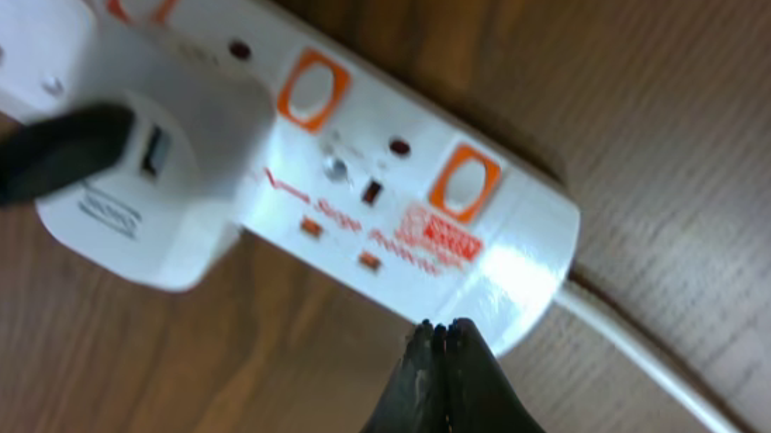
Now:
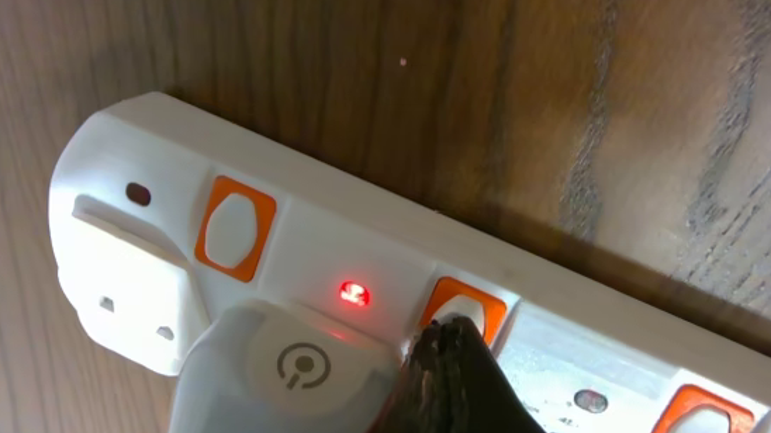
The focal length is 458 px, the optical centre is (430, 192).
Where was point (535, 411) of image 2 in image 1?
[363, 151]
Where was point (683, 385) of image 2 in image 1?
[459, 142]
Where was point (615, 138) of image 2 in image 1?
out of view
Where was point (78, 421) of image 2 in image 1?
out of view
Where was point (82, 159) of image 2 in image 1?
out of view
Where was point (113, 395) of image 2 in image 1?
out of view
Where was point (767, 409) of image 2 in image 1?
[507, 164]
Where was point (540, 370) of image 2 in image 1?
[368, 122]
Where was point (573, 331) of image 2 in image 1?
[393, 96]
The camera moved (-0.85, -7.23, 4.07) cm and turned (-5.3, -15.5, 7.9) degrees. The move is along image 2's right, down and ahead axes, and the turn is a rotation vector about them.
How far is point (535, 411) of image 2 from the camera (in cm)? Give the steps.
Match in image 1: (363, 151)
Lens distortion: small
With the camera's turn undone = (363, 151) rotated by (5.3, 15.5, -7.9) degrees = (479, 109)
Shift in y = 109 − 411 = -302 px
Pixels from centre = 109 − 192 = -83 px
Depth = (focal length × move down − pixels from centre × move ahead) ÷ shift = (458 × (-7.23) − (-83) × 4.07) ÷ (-302) = (-3311.34 − (-337.81)) ÷ (-302) = -2973.53 ÷ (-302) = 9.8 cm
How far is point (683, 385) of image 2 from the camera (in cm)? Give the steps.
Match in image 1: (459, 142)
Lens distortion: small
With the camera's turn undone = (459, 142) rotated by (5.3, 15.5, -7.9) degrees = (579, 82)
Shift in y = 82 − 385 = -303 px
Pixels from centre = 82 − 192 = -110 px
Depth = (focal length × move down − pixels from centre × move ahead) ÷ shift = (458 × (-7.23) − (-110) × 4.07) ÷ (-303) = (-3311.34 − (-447.7)) ÷ (-303) = -2863.64 ÷ (-303) = 9.5 cm
